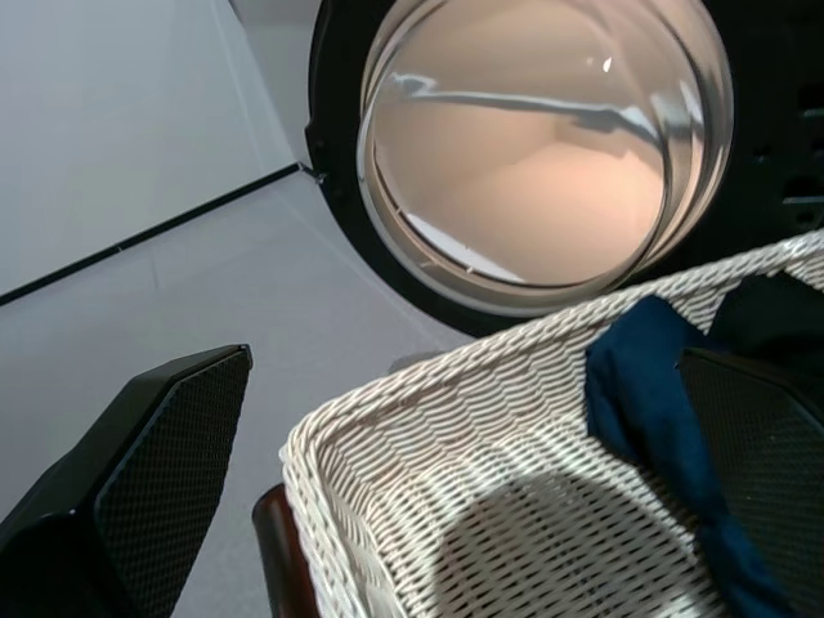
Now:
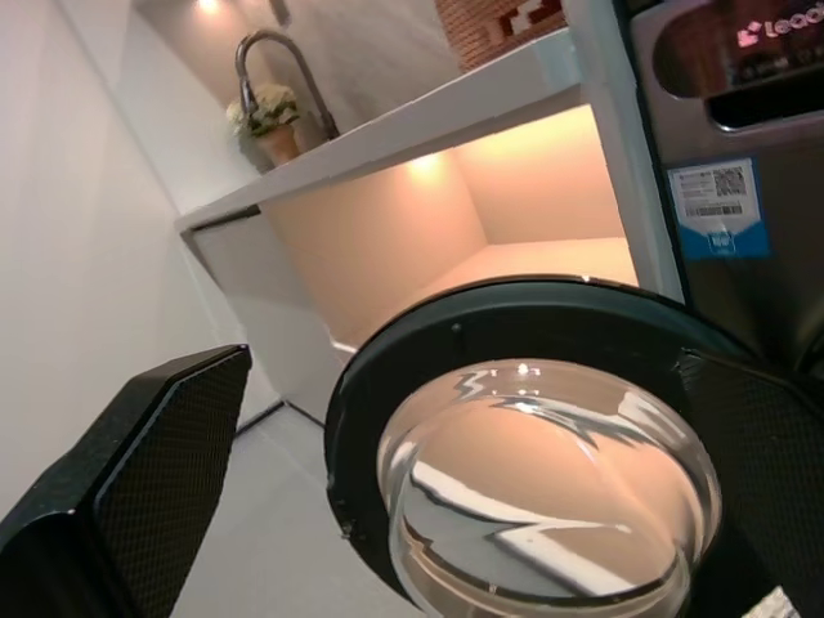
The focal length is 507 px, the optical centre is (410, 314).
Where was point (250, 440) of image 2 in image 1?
[260, 197]
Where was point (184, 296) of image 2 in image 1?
[199, 23]
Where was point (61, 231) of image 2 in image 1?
out of view
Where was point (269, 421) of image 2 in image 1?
[282, 183]
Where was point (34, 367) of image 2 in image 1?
[38, 73]
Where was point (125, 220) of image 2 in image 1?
out of view
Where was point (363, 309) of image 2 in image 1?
hidden
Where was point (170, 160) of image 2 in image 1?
out of view
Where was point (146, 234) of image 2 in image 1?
out of view
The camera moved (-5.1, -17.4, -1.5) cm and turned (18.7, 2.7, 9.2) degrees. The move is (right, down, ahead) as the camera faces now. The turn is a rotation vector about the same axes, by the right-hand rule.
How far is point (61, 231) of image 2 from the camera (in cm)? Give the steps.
In image 1: out of view, so can't triangulate
Estimated depth: about 138.9 cm
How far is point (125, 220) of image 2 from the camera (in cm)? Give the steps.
In image 1: out of view, so can't triangulate
Estimated depth: about 147.0 cm
